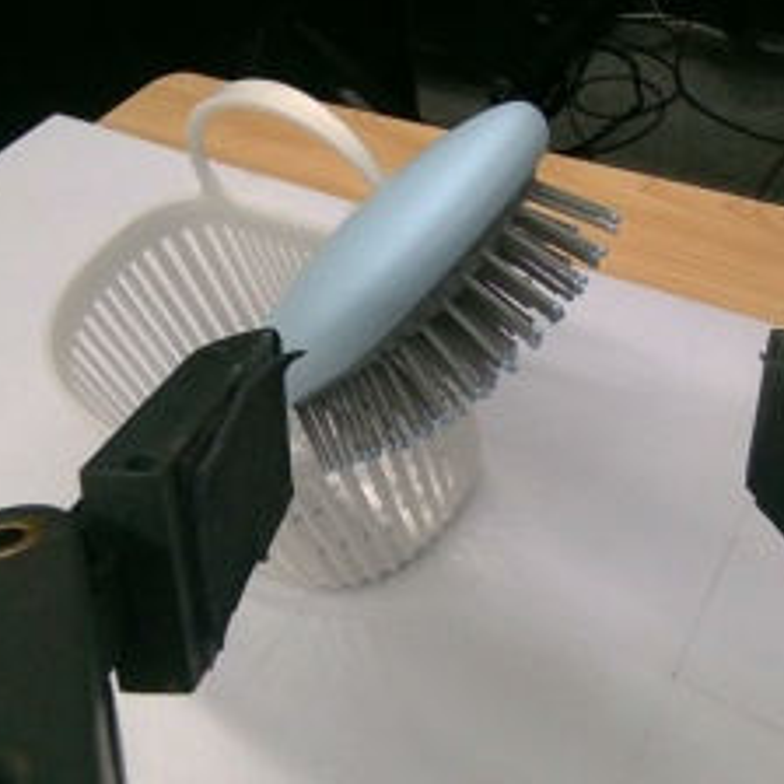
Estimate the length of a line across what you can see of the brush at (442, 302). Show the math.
Physical span ≈ 3.9 cm
Opposite edges: (358, 207), (502, 369)
Span in pixels = √((502 - 358)² + (369 - 207)²) = 217 px
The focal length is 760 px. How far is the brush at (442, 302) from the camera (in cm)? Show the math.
Distance from the camera = focal length × physical span / span in pixels = 760 × 3.9 / 217 = 13.7 cm
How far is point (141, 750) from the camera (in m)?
0.244
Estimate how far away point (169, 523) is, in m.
0.069
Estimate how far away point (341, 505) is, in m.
0.223
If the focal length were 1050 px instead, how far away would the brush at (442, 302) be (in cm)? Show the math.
Distance from the camera = focal length × physical span / span in pixels = 1050 × 3.9 / 217 = 18.9 cm
